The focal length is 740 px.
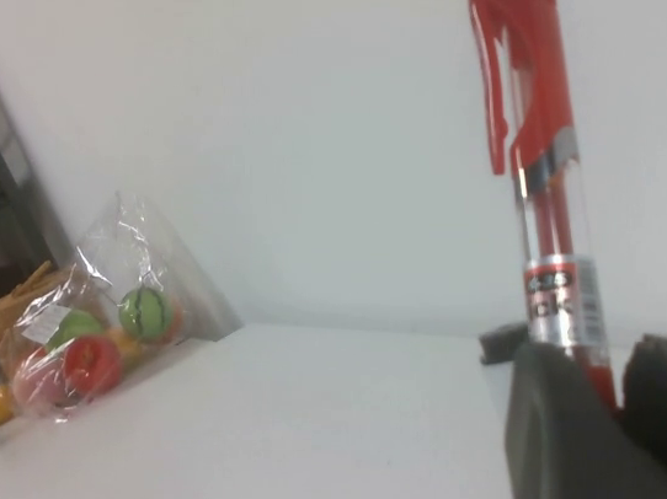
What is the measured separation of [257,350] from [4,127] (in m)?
1.129

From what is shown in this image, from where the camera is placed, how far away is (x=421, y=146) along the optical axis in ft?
2.013

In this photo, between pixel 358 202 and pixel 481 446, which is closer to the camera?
pixel 481 446

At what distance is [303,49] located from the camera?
0.687m

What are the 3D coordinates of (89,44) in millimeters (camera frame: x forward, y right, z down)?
(1092, -359, -302)

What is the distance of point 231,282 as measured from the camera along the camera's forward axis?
102.9 centimetres

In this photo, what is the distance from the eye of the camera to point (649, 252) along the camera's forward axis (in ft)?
1.651

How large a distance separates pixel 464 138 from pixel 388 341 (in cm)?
25.2

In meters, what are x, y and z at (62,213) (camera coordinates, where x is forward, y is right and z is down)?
(1.612, -0.594, -0.080)

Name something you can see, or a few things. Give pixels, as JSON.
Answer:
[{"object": "pen", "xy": [540, 167]}]

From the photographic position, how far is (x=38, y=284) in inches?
48.30

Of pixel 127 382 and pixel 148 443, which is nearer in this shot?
pixel 148 443

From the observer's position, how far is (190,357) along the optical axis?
1.018 meters

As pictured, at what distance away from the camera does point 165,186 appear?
107.9cm

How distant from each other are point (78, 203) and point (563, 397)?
1480 millimetres

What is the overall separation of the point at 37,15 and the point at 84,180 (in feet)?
0.999

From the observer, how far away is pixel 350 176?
27.85 inches

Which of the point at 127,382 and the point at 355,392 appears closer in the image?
the point at 355,392
